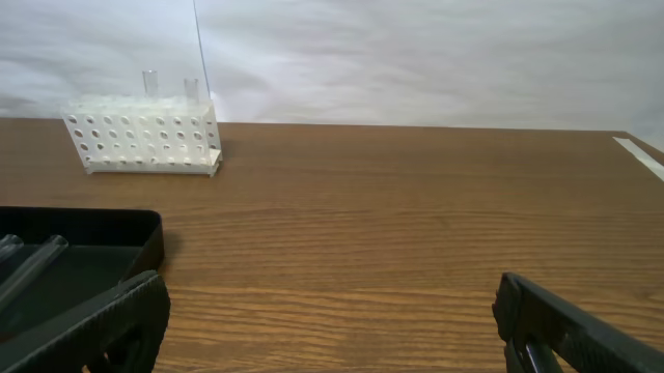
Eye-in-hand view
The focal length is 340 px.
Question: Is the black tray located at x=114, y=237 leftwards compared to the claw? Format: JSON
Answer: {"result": true}

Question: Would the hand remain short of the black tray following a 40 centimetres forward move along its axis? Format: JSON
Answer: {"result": false}

